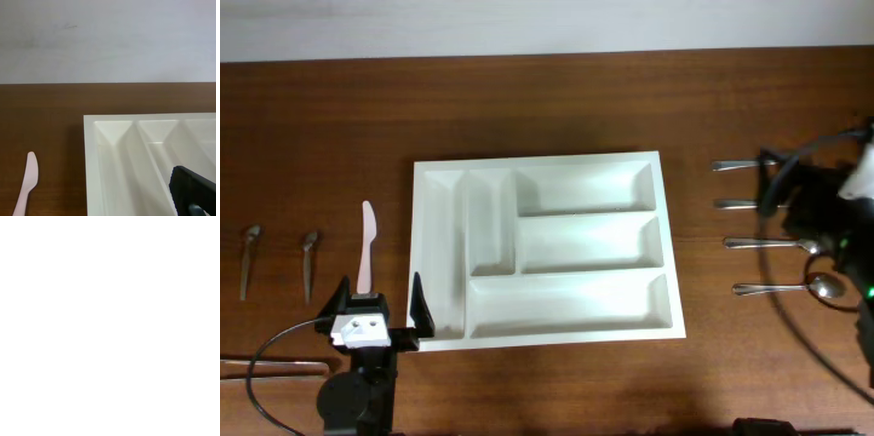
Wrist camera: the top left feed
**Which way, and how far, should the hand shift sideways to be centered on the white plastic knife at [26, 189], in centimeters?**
The left/right gap between the gripper fingers and the white plastic knife at [26, 189] measures 7.6 centimeters to the left.

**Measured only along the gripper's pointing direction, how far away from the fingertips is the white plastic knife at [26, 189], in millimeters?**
The forward offset of the white plastic knife at [26, 189] from the gripper's fingertips along the gripper's pointing direction is 129 millimeters.

